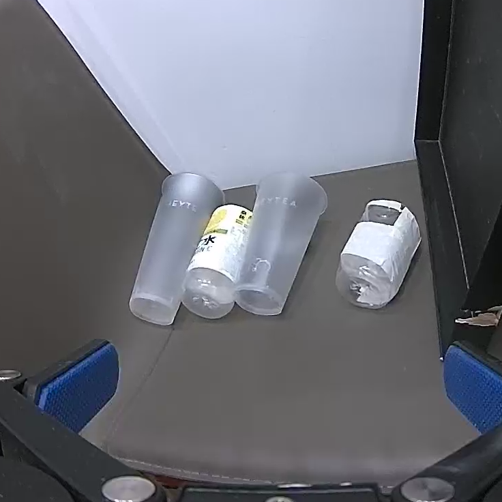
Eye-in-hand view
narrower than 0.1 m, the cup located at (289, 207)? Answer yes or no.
Yes.
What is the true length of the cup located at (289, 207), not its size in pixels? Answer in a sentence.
I'd put the cup located at (289, 207) at 0.160 m.
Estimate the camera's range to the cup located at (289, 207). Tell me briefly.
Estimated at 0.555 m.
